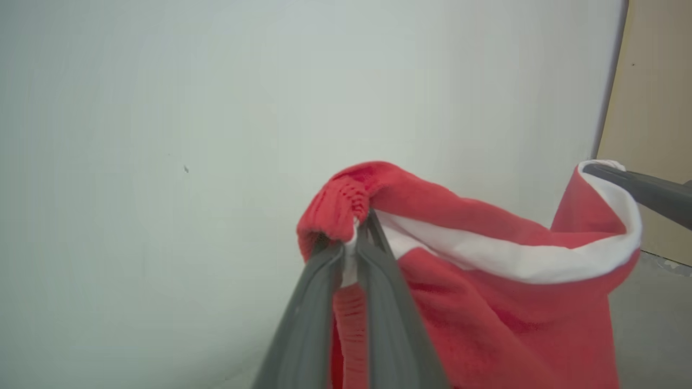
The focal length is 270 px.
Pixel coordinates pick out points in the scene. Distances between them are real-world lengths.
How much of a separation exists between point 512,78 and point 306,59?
59.7 centimetres

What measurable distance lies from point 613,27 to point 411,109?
1.10 m

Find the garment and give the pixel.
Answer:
(486,302)

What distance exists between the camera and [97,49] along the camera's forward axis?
0.28m

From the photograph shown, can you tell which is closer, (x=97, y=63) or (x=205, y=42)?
(x=97, y=63)

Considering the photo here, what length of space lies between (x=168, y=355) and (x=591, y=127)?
1.55m

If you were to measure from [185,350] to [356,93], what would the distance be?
518 mm

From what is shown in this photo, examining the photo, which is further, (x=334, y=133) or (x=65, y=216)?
(x=334, y=133)

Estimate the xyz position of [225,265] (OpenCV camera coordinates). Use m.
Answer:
(-0.192, 0.093, 0.412)

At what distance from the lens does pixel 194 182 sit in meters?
0.36

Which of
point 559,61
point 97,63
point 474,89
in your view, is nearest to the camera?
point 97,63

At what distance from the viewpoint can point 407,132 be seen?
21.46 inches

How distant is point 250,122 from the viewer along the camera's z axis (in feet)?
1.26

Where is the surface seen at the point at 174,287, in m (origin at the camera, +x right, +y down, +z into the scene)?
(-0.255, 0.120, 0.380)

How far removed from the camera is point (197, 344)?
0.42 metres

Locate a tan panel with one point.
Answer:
[654, 107]

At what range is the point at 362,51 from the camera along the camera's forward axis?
45.4cm

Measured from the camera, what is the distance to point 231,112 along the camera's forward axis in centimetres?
36.9

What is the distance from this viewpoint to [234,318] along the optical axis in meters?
0.44
